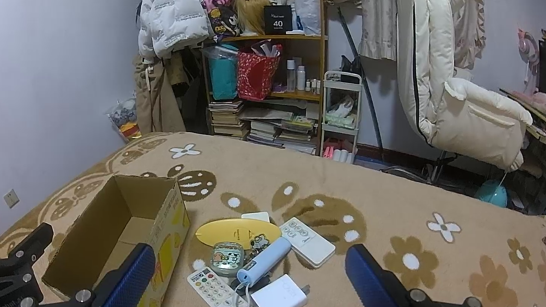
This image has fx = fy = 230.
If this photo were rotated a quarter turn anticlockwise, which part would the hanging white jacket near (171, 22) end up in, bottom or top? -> Bottom.
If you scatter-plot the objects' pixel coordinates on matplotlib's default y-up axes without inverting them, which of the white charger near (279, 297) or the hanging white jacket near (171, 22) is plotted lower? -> The hanging white jacket.
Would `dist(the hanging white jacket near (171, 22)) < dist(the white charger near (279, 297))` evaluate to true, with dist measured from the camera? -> No.
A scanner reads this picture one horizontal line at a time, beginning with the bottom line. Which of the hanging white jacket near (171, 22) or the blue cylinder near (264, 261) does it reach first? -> The blue cylinder.
